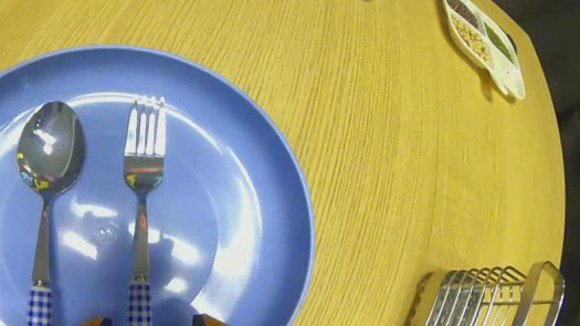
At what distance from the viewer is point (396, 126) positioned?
0.290m

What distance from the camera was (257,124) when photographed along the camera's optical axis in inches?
7.94

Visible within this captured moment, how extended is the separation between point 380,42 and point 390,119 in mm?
96

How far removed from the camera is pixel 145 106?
0.190 meters

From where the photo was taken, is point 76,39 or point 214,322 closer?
point 214,322

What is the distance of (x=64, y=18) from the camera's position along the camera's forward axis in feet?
0.648

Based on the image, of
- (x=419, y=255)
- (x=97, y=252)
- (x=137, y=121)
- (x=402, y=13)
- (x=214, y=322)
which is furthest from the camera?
(x=402, y=13)

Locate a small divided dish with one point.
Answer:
[483, 42]

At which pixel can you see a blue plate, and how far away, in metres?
[241, 209], 0.198 metres

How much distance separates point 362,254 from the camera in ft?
0.775

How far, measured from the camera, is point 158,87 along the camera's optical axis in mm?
195

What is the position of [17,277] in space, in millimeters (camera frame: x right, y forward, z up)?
(-128, 131, -66)

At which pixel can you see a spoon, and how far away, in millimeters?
[49,155], 146 millimeters

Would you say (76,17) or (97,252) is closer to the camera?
(97,252)

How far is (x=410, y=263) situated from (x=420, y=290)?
0.086ft

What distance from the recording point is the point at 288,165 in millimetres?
197

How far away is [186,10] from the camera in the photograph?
242 millimetres

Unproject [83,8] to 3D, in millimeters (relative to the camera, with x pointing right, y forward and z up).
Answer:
(-136, 207, 132)

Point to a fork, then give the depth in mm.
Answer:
(141, 209), 171 mm

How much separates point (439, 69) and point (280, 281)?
1.002 feet

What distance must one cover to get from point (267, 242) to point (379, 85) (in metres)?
0.185
